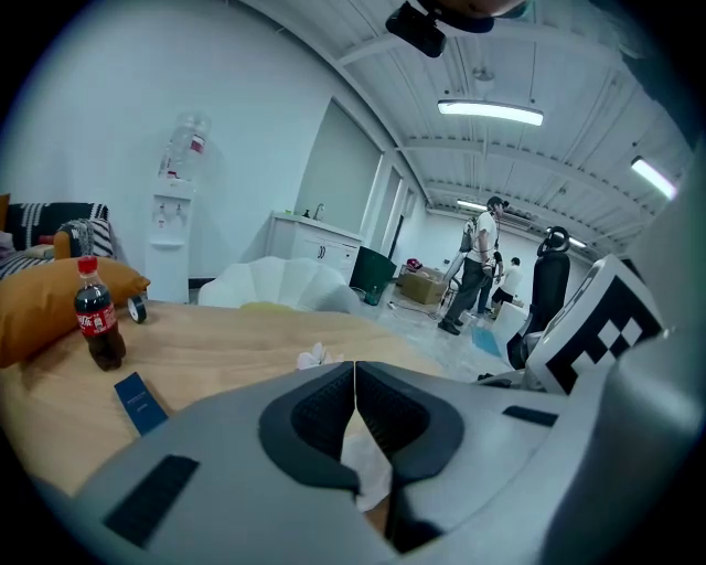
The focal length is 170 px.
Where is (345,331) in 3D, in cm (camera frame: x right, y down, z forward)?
(-1.8, 13.6, 44.2)

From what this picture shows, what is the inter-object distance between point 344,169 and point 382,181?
3.171 ft

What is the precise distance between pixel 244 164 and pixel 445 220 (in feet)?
14.821

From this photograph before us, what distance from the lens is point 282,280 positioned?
107.8 cm

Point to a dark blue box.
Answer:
(139, 401)

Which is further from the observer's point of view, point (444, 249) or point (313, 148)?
point (444, 249)

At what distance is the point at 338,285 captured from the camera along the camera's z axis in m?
1.057

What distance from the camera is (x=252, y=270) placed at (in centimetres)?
98.4

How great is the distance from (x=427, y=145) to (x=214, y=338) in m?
3.511

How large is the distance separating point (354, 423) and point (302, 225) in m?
1.374

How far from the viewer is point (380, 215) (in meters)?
3.281

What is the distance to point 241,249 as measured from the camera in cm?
139.2

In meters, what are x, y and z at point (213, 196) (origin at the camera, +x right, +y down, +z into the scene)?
(-1.126, -0.688, 1.038)

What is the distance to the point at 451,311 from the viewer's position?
198.0cm

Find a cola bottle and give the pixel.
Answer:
(97, 326)

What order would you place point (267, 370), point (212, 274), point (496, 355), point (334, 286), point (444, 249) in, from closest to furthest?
1. point (267, 370)
2. point (334, 286)
3. point (212, 274)
4. point (496, 355)
5. point (444, 249)

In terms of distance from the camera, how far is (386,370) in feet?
0.297

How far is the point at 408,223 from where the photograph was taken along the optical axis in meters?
4.049

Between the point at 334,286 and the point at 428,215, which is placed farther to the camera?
the point at 428,215
